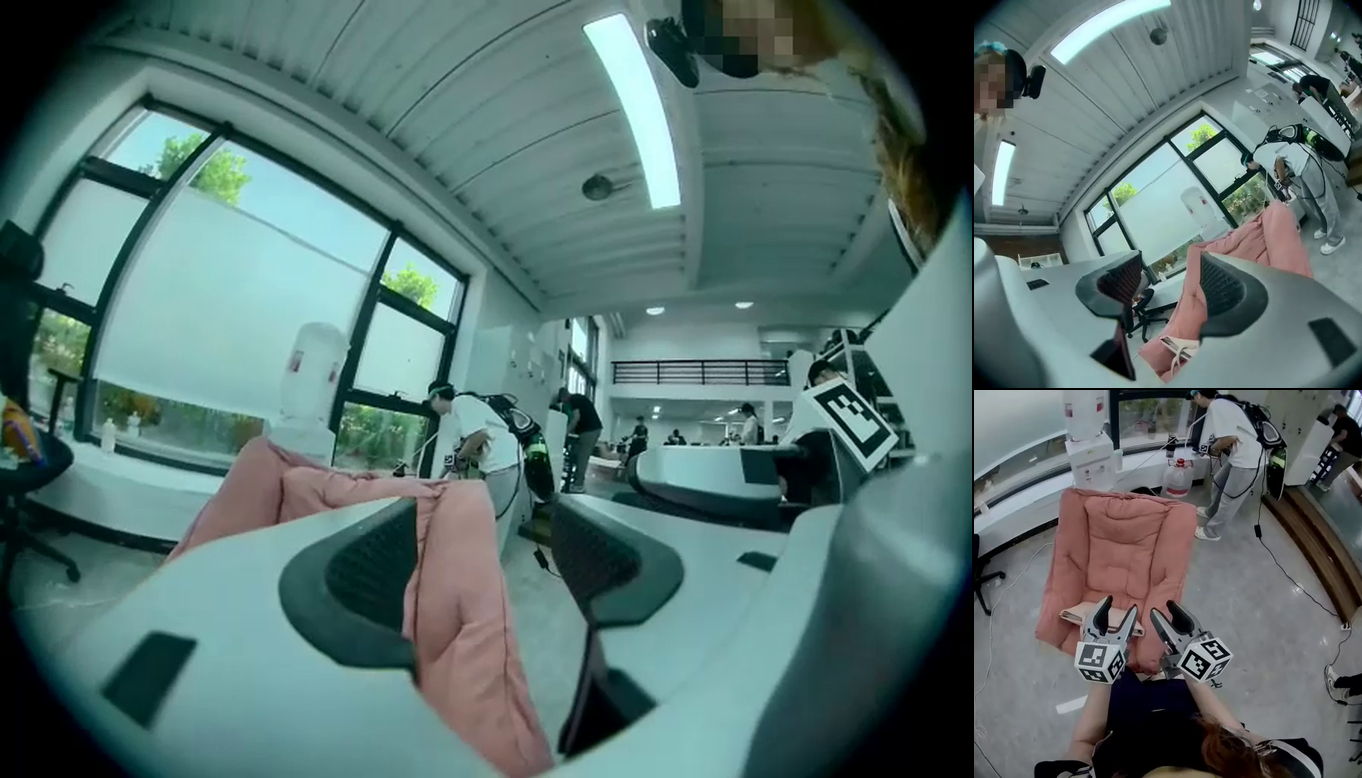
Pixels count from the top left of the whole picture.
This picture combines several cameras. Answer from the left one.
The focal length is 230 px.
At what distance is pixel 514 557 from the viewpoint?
1716 millimetres

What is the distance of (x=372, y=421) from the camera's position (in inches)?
71.56

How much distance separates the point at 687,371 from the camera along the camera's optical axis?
3.744m

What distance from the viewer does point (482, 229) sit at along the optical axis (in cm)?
213.3

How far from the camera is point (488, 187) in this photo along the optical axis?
1.700 m

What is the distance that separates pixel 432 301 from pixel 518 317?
1156 millimetres

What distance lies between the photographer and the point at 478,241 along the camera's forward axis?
2.150 metres

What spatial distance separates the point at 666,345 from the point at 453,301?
450.6 centimetres

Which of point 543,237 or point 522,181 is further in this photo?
point 543,237

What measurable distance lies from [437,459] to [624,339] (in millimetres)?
4734

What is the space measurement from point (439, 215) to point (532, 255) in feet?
3.920

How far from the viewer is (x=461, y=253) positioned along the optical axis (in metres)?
2.193

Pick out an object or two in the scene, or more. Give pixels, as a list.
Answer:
- pink cushion (454, 608)

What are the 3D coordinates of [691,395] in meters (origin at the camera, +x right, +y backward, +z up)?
(4.088, -3.630, -0.281)

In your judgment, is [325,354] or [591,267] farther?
[591,267]

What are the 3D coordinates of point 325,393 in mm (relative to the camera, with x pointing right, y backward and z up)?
(-804, -1035, -65)

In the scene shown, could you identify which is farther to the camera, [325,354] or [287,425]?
[325,354]

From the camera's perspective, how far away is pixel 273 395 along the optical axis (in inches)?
48.97
